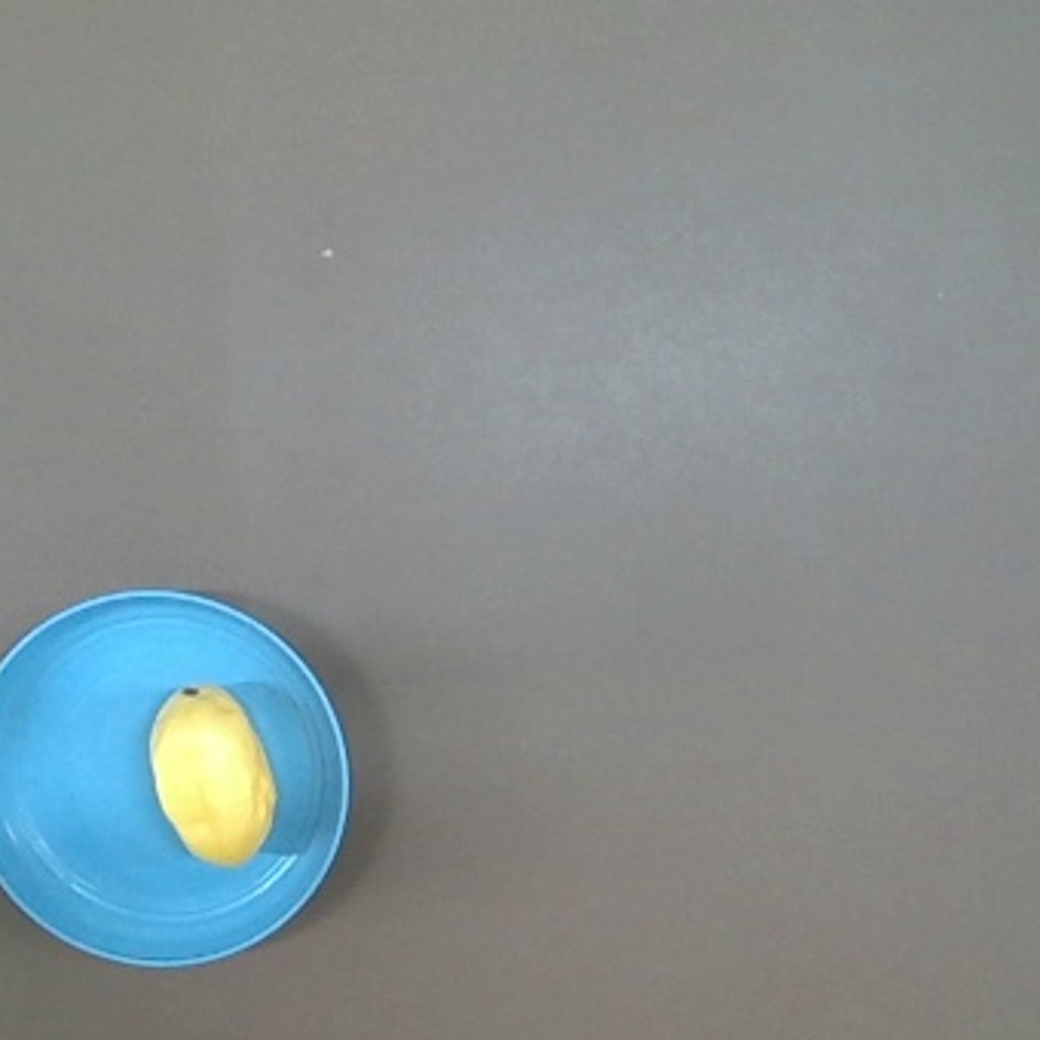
Suppose the picture is rotated 270 degrees counterclockwise. Is the plate near <62, 821> then in the top or bottom half?
Top
Imagine arms parked at each side of the frame. Which arm, right or left, would need to stretch more to reach the plate near <62, 821>?
Right
